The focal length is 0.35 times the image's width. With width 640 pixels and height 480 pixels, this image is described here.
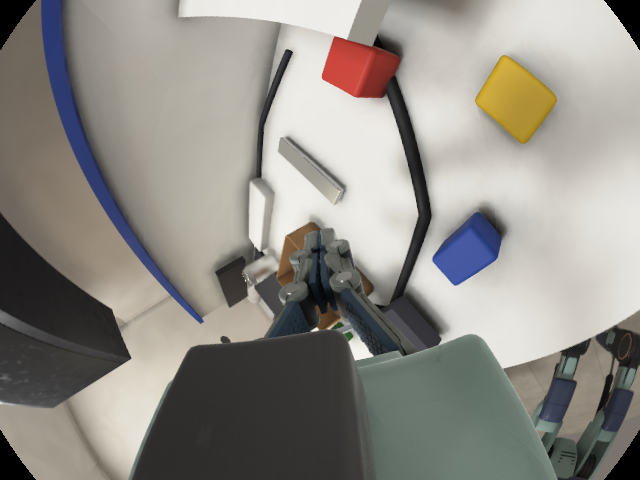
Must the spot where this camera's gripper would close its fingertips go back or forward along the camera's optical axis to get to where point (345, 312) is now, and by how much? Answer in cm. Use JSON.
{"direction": "back", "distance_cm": 6.0}

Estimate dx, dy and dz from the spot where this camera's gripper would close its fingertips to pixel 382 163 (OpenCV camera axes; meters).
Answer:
(0.068, -0.096, 0.063)

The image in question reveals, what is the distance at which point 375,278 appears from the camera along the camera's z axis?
0.337 meters

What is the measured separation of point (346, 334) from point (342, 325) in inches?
0.91

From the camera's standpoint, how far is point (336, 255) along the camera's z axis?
5.45 inches

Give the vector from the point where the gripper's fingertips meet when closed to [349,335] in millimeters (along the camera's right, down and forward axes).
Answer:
(65, 209, 306)

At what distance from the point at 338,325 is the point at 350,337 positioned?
0.131 feet

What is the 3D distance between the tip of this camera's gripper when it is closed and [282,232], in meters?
0.342

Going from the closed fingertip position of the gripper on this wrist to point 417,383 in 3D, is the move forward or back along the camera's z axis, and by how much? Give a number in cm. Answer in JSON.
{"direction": "back", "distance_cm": 13.6}

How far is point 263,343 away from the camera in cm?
3.2

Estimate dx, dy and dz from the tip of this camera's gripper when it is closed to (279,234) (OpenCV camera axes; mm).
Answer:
(-97, -23, 346)

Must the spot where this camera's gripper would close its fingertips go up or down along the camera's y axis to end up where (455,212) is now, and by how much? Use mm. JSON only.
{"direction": "up", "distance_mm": 37}

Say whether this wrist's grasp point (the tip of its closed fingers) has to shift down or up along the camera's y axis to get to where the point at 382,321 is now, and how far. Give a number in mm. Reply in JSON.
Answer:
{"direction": "down", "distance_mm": 21}

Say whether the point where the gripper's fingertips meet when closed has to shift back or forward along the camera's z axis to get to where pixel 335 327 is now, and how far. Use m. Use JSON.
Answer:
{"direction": "forward", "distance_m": 0.310}

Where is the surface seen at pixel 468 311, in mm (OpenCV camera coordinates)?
(186, 90, 228)

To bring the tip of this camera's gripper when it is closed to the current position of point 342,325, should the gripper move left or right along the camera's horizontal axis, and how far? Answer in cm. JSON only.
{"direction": "right", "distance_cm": 4.9}

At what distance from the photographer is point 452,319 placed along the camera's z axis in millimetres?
253

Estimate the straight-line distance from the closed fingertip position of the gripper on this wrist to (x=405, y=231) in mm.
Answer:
132

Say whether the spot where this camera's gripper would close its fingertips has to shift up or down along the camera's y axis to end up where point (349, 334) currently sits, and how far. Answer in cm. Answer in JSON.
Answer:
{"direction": "down", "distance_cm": 20.7}
